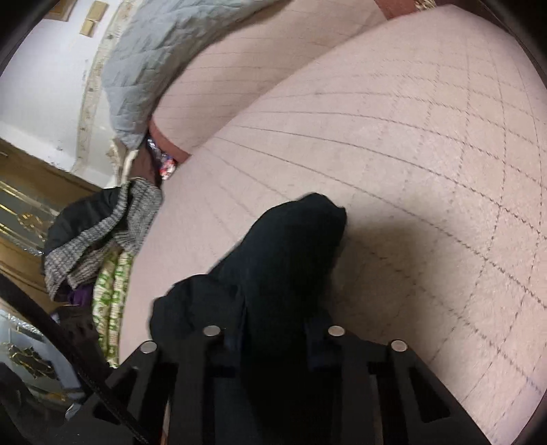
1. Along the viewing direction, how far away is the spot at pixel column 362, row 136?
151 mm
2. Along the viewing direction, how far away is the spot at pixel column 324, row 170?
171 mm
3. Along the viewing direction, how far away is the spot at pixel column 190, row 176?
441 mm
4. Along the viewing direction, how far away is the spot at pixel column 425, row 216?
101 mm
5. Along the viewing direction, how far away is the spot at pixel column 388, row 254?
114 mm
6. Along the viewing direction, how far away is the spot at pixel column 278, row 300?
99 mm
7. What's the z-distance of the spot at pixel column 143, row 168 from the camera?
575 mm
